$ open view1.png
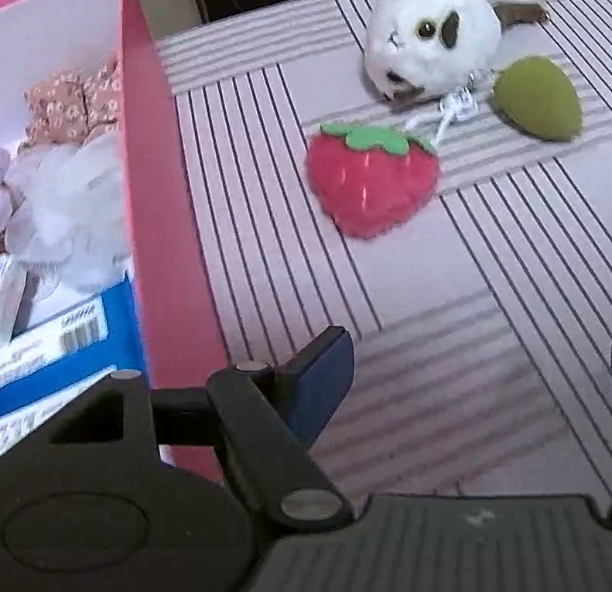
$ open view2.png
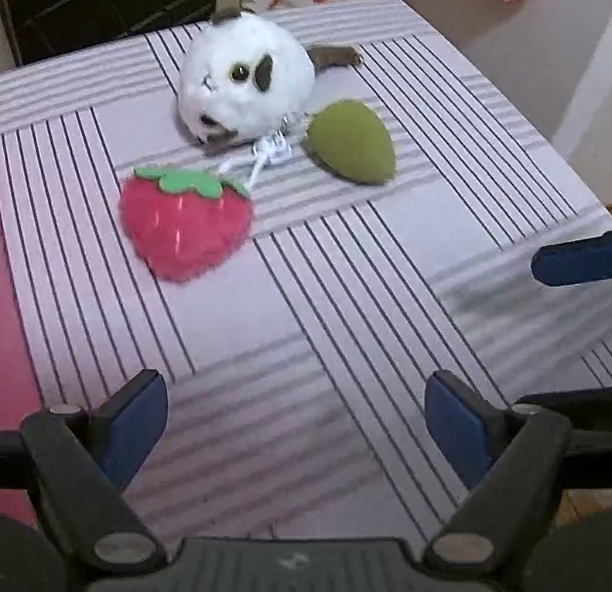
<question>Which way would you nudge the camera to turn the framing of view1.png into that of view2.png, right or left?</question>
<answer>Right</answer>
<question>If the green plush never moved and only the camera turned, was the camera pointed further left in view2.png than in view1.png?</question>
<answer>No</answer>
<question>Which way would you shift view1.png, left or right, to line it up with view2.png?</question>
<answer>Left</answer>
